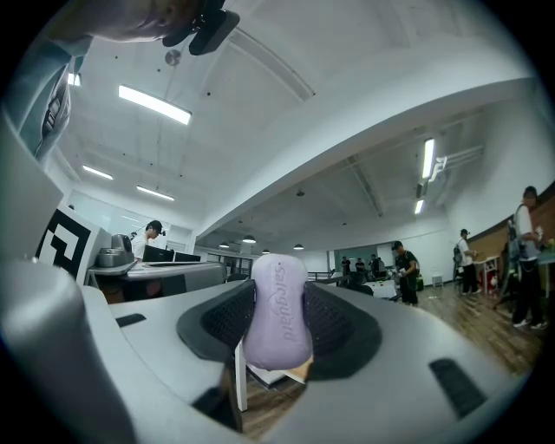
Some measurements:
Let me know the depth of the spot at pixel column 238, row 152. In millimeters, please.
about 2726 millimeters
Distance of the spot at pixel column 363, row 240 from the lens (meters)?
about 5.113 meters
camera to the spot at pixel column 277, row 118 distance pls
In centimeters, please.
about 197.8 centimeters
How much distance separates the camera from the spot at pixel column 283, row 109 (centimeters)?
about 181.7 centimeters
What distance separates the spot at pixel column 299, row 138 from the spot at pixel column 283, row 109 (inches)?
about 39.4 inches
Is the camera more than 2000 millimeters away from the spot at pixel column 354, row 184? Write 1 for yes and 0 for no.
1
